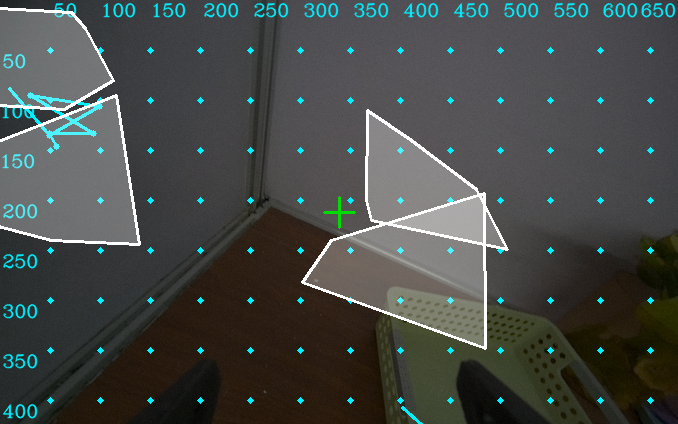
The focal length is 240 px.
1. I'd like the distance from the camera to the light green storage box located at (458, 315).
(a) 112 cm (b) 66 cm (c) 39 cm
c
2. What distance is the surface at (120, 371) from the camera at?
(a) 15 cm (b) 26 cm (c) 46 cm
b
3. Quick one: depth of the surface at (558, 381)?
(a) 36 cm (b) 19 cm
a
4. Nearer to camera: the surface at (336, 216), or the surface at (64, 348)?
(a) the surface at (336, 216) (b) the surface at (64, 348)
b
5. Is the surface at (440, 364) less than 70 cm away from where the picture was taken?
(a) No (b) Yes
b
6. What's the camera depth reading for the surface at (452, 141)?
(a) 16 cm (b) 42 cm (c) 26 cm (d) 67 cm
b
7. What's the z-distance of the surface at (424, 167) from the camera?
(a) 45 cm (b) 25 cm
a
